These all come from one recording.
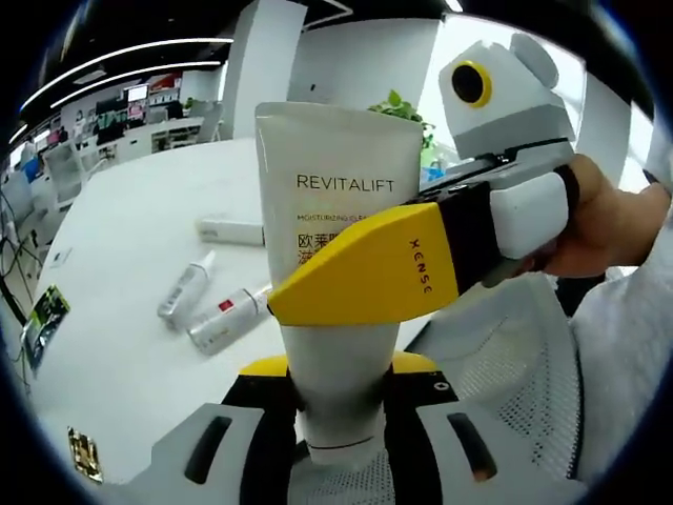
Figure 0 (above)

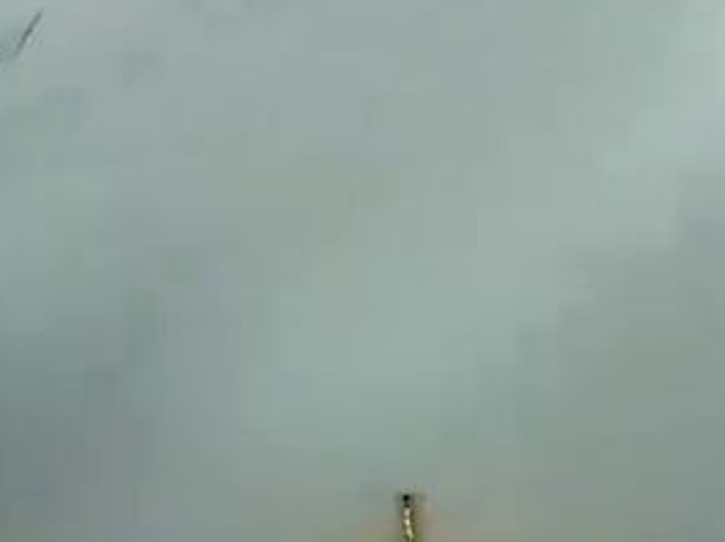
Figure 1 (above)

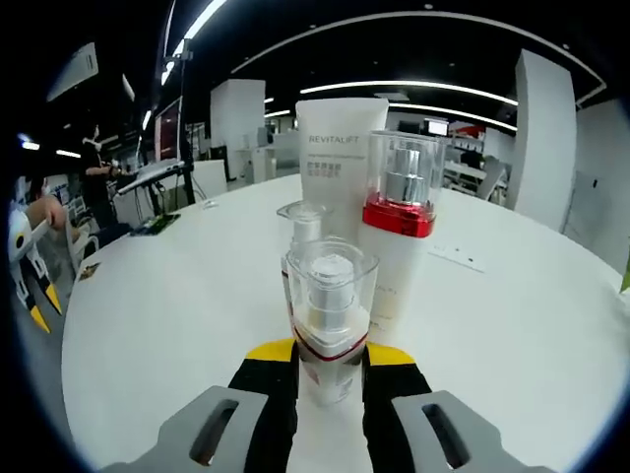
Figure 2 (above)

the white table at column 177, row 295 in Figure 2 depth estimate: 0.218 m
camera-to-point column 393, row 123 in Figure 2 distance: 4.805 m
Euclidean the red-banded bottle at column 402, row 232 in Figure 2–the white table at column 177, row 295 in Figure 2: 0.273 m
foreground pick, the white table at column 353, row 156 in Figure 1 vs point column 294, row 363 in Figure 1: point column 294, row 363 in Figure 1
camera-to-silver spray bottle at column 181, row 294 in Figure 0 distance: 0.197 m
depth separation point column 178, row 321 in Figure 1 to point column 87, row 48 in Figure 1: 0.095 m
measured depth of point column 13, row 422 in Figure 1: 0.152 m
